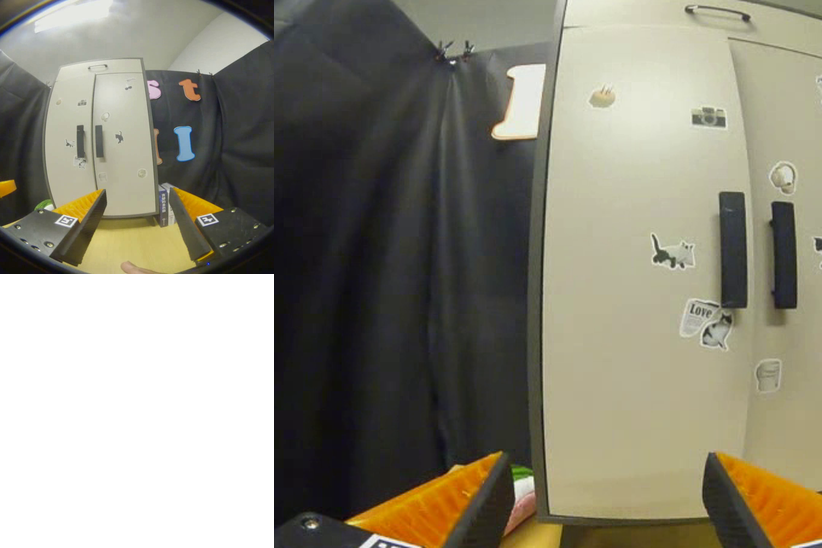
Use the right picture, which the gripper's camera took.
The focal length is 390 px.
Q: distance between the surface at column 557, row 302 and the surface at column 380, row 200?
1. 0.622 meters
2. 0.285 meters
1. 0.622 meters
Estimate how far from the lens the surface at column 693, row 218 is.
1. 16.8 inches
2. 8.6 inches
1. 16.8 inches
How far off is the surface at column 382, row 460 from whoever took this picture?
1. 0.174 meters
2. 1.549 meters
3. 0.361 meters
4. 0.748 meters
4. 0.748 meters
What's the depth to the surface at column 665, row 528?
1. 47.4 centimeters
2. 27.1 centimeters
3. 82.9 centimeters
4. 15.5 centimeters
1. 47.4 centimeters
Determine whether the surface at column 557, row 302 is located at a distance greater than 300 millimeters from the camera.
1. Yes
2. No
1. Yes
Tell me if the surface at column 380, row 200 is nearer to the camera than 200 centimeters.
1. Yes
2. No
1. Yes
